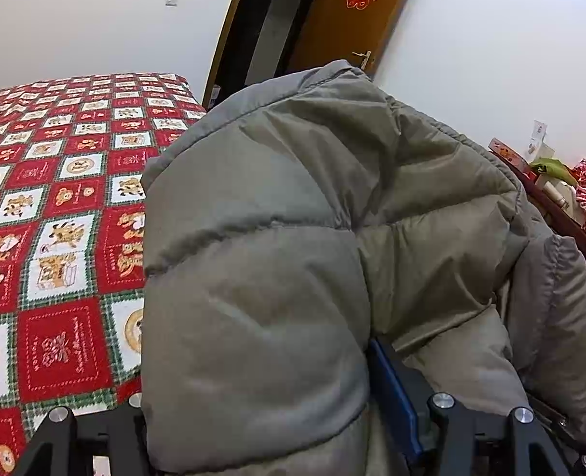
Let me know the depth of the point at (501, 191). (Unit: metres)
0.125
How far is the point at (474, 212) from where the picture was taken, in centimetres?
12.2
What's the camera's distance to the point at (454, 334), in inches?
4.5
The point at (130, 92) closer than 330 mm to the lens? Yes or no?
no
